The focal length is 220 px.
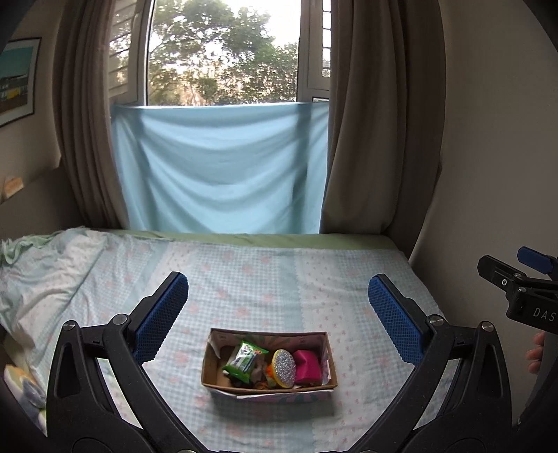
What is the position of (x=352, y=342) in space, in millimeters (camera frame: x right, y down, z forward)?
(226, 403, 557)

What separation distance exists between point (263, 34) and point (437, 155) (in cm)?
104.9

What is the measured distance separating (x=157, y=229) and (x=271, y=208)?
2.587 feet

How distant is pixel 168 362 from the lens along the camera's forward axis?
460mm

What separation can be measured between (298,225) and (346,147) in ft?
1.937

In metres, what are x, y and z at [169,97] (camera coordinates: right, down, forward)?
(-0.597, -0.630, 0.929)

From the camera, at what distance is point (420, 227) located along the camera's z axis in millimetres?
978

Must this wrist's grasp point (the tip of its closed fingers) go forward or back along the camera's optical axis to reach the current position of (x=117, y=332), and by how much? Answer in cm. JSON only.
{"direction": "back", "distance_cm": 7.3}

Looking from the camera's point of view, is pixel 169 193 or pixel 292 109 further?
pixel 169 193

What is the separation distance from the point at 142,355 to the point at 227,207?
118.0 cm

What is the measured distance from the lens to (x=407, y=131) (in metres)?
0.812

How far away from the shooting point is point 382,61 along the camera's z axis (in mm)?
630

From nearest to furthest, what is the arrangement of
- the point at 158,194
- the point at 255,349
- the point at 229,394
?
the point at 229,394, the point at 255,349, the point at 158,194

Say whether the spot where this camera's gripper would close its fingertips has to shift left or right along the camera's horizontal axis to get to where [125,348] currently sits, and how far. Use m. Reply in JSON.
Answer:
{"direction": "left", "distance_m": 0.056}

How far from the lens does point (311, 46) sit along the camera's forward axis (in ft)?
2.687

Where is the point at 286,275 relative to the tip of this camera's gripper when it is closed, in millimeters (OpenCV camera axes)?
(27, 206, 687)

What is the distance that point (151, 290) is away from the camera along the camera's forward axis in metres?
0.691

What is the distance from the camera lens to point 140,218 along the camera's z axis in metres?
1.239

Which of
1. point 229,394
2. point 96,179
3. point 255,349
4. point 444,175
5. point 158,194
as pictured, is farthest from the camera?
point 158,194

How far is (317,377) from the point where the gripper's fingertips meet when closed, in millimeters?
501

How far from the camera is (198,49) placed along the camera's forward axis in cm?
82.0

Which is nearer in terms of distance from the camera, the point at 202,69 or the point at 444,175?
the point at 444,175

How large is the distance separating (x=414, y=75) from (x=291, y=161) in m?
0.781

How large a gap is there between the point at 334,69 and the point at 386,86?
8.95 inches

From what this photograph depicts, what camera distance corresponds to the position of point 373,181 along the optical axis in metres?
0.906

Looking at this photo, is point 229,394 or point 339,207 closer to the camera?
point 229,394

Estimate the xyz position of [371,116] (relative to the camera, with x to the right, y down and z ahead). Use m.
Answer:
(0.381, -0.407, 0.773)
